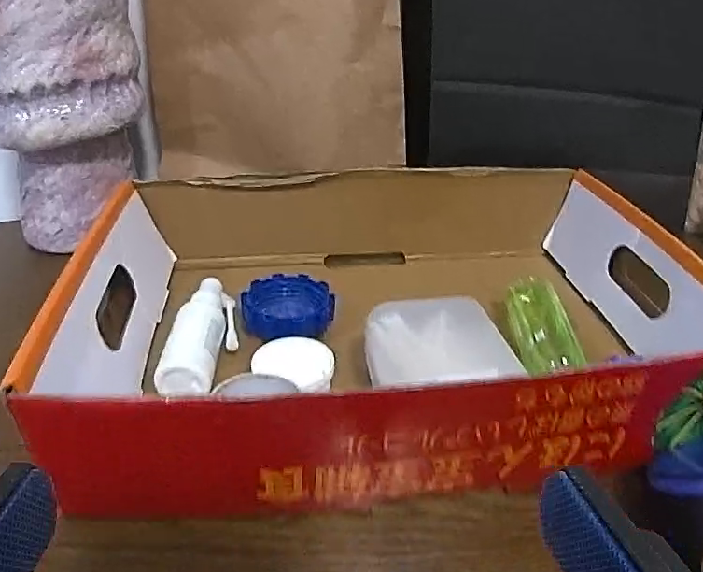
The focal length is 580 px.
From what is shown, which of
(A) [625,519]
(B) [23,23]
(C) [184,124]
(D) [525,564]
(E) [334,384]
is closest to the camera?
(A) [625,519]

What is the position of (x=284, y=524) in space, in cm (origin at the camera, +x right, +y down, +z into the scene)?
(-2.5, 9.5, 21.4)

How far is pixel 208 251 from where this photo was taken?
1.294ft

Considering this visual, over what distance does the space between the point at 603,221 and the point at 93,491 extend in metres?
0.341

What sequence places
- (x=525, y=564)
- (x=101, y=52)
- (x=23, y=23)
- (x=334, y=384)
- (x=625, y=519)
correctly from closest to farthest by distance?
(x=625, y=519) → (x=525, y=564) → (x=334, y=384) → (x=23, y=23) → (x=101, y=52)

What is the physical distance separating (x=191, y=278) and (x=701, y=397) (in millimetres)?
317

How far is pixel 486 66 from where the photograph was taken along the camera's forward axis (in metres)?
0.389

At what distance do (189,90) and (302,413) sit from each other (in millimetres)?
333

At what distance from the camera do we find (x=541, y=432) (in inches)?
8.17

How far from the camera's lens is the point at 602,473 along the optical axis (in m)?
0.232

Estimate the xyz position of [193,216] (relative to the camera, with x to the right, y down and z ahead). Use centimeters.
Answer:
(-10.7, -4.8, 37.9)

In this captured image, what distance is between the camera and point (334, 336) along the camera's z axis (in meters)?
0.332

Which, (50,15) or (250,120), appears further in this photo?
(250,120)

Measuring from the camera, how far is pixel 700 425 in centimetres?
22.8

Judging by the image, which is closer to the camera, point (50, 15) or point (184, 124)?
point (50, 15)

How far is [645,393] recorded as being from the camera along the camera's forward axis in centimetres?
20.7

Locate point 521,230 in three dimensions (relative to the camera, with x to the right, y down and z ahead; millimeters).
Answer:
(128, -42, 418)

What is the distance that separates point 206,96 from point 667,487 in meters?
0.405

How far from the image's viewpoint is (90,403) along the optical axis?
0.171m

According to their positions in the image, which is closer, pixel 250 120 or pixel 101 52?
pixel 101 52

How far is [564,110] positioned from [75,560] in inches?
16.75

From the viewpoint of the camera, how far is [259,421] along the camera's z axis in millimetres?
183

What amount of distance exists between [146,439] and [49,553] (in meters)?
0.074
